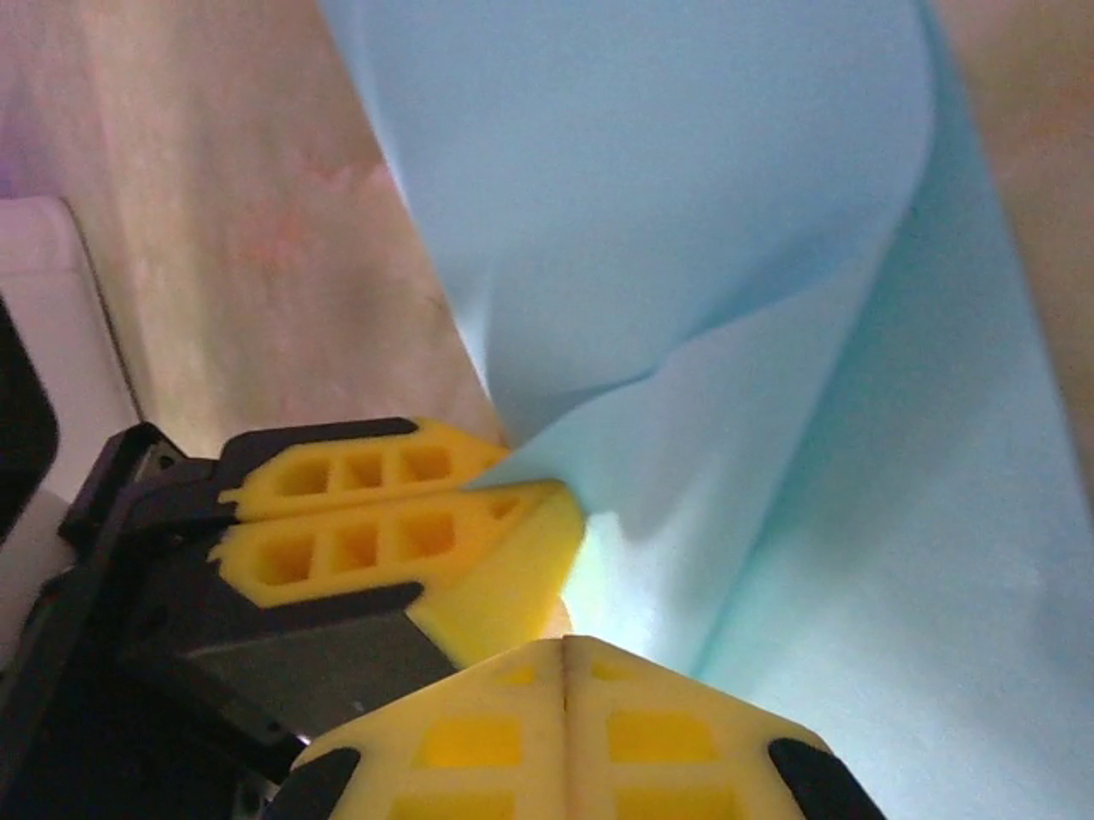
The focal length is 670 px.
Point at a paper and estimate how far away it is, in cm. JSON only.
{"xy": [662, 195], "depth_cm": 10.3}
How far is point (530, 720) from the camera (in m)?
0.069
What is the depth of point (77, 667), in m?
0.101
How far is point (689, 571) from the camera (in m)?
0.117
